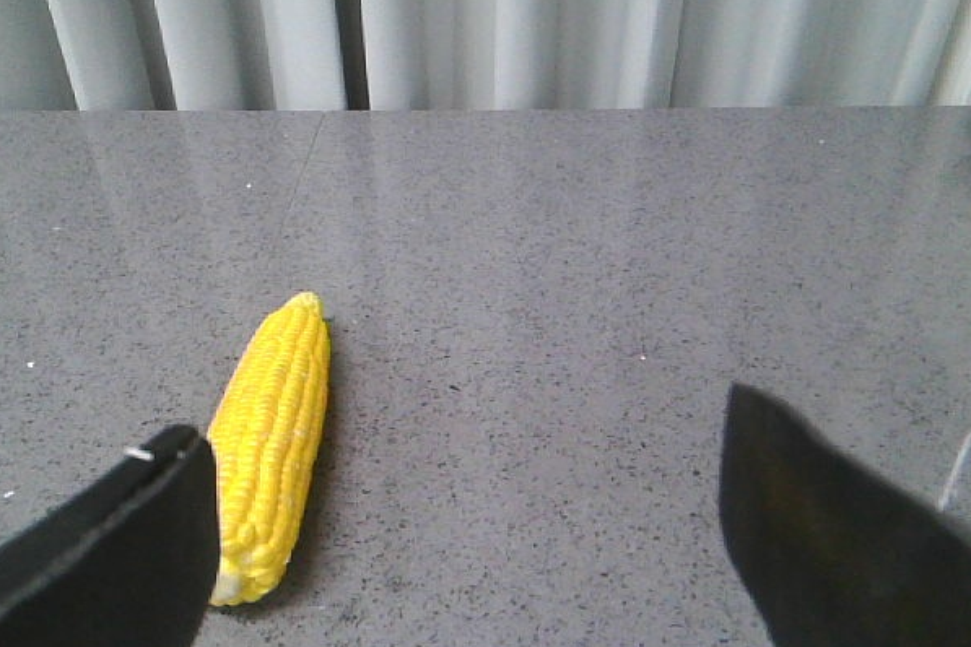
Question: how much further forward from fingertips to the corn
Measure in centimetres. Round it.
Answer: 19

Question: so is the corn left of the tool tip or what
Reply YES or NO.
Answer: YES.

